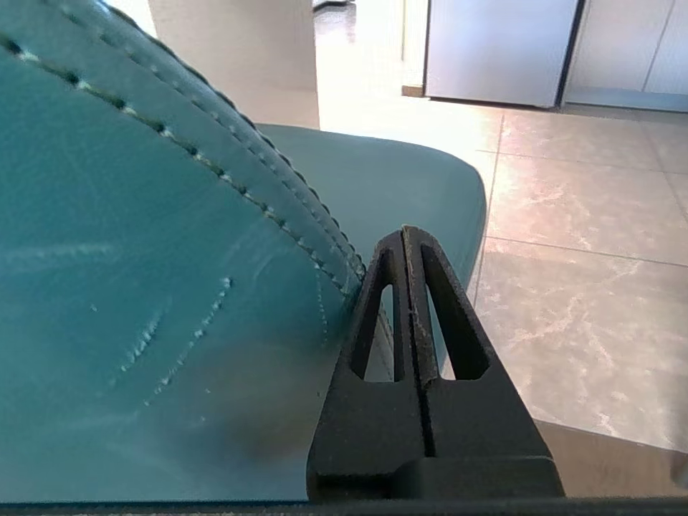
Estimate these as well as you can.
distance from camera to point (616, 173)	1.66 meters
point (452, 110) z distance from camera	2.20 meters
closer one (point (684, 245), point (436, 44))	point (684, 245)
